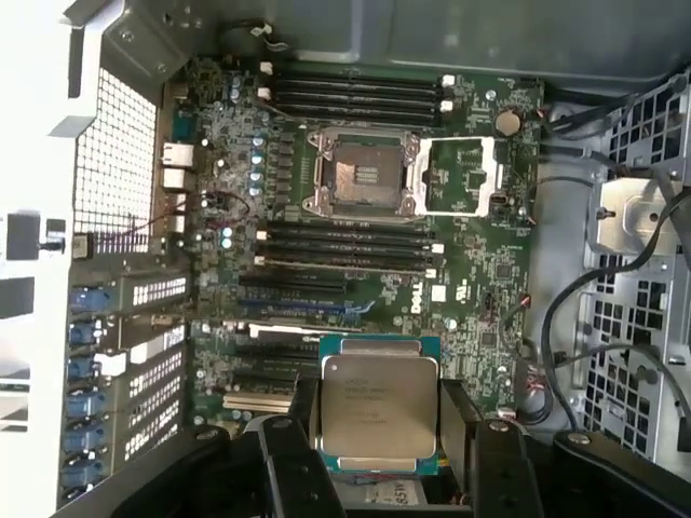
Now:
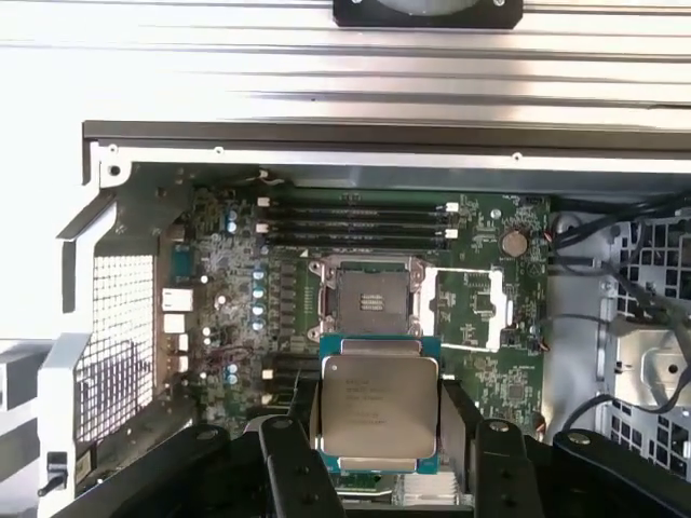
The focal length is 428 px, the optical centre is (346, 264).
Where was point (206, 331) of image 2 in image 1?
[204, 196]
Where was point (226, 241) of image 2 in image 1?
[228, 110]
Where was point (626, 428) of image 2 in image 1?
[609, 307]
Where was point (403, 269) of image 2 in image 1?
[398, 144]
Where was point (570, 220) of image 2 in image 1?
[563, 110]
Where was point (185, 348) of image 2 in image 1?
[182, 208]
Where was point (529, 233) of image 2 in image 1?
[522, 116]
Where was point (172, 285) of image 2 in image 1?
[173, 142]
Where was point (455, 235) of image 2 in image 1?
[449, 108]
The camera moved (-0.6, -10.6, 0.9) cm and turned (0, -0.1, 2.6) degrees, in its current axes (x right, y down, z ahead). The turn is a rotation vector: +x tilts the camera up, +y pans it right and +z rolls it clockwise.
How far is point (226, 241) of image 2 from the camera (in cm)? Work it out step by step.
Match in image 1: (228, 110)
Lens distortion: small
With the camera's turn undone = (228, 110) rotated by (0, 0.1, -2.6) degrees = (222, 116)
Shift in y = 116 - 241 = -125 px
Pixels from centre = 116 - 264 = -148 px
Depth = (focal length * move down - pixels from centre * move ahead) / shift = (428 * (-10.6) - (-148) * 0.9) / (-125) = (-4536.8 - (-133.2)) / (-125) = -4403.6 / (-125) = 35.2 cm
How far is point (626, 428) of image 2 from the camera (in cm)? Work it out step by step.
Match in image 1: (609, 307)
Lens distortion: small
With the camera's turn undone = (609, 307) rotated by (0, 0.1, -2.6) degrees = (612, 295)
Shift in y = 295 - 428 = -133 px
Pixels from centre = 295 - 264 = 31 px
Depth = (focal length * move down - pixels from centre * move ahead) / shift = (428 * (-10.6) - 31 * 0.9) / (-133) = (-4536.8 - 27.9) / (-133) = -4564.7 / (-133) = 34.3 cm
